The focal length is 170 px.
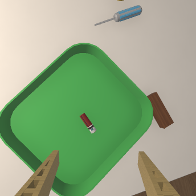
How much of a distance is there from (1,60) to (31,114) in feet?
0.471

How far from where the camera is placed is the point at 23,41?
39.8 centimetres

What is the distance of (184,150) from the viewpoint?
42.8 cm

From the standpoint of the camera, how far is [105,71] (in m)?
0.414

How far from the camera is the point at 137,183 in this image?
0.409m

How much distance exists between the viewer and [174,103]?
0.432m

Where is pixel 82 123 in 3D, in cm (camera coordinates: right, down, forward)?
(-3.6, 6.2, 40.0)

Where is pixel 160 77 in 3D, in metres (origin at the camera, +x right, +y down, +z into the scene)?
(0.160, -0.053, 0.432)

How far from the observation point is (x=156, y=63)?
0.433 meters

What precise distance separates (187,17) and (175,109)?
24.7 cm

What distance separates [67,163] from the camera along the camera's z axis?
0.390 meters

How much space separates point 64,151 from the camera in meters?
0.391

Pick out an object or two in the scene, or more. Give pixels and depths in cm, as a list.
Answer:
- screwdriver (125, 14): 40.9 cm
- block (160, 111): 40.3 cm
- bin (62, 125): 39.4 cm
- battery (87, 123): 38.7 cm

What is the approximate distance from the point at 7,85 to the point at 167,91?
39.1cm

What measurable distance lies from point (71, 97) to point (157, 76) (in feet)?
0.741
